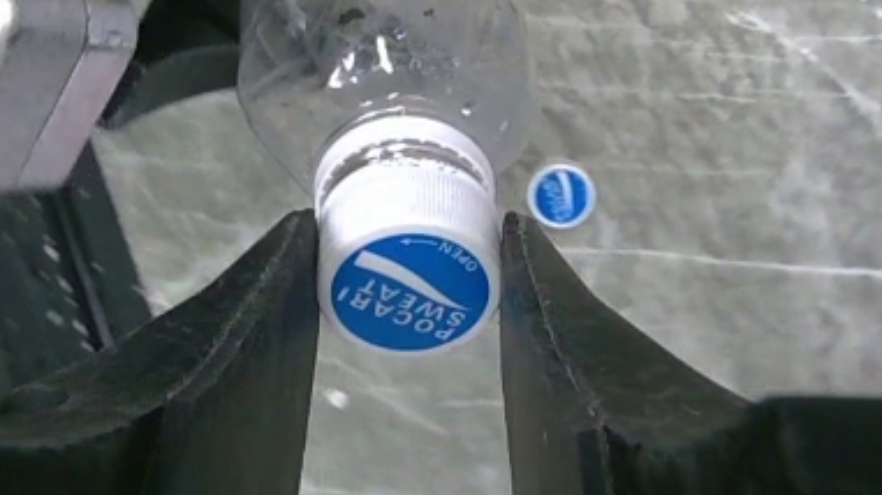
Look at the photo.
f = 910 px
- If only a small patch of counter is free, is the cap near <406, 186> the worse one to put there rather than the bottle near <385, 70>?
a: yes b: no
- b: no
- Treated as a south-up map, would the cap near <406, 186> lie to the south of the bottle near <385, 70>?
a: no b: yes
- a: no
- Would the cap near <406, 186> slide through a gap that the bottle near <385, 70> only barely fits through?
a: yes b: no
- a: yes
